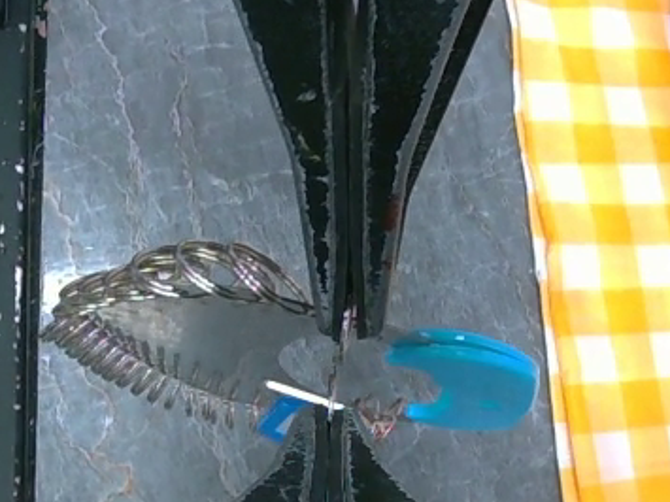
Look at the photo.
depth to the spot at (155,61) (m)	0.392
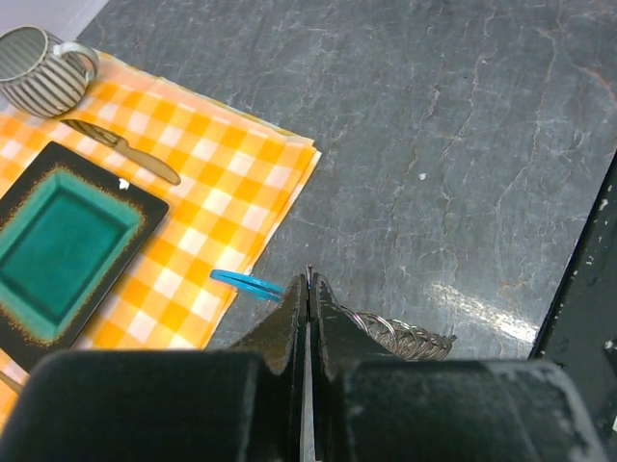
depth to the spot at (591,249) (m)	0.330
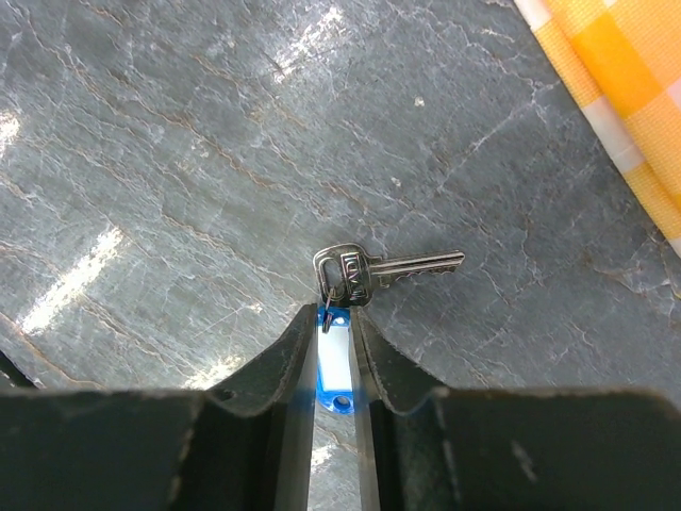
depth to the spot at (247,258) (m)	0.158
